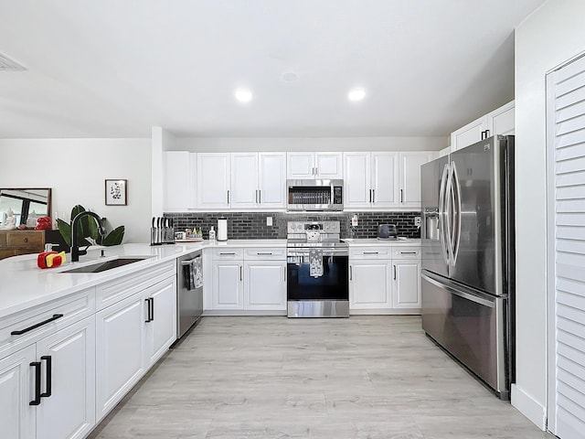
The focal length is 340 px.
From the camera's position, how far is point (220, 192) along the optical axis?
15.7 feet

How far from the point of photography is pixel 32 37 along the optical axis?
2463 mm

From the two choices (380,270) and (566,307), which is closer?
(566,307)

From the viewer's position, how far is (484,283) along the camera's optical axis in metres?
2.46

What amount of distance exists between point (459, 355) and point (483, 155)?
1622 mm

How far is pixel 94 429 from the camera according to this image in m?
2.02

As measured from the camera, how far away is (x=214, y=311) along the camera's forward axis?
4.41 m

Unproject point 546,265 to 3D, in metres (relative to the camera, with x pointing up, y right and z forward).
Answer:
(-0.27, 1.46, 1.98)

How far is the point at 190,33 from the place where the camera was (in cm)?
241

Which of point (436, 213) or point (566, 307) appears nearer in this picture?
point (566, 307)

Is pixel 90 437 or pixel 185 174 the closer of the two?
pixel 90 437

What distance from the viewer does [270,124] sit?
14.6ft

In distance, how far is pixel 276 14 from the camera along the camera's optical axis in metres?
2.20

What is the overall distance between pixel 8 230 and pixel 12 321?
5.00 m

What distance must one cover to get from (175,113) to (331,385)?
10.9ft

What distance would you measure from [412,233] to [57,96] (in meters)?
4.74

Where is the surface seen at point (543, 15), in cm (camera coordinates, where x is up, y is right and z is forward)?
(121, 148, 203)

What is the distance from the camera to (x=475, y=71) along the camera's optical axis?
9.72ft

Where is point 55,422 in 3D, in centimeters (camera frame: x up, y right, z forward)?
(-89, -104, 151)

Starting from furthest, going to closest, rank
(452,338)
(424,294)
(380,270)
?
(380,270) → (424,294) → (452,338)

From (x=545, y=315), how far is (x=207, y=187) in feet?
13.1

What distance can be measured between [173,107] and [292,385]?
3.09 meters

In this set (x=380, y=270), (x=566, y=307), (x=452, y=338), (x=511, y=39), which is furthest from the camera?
(x=380, y=270)
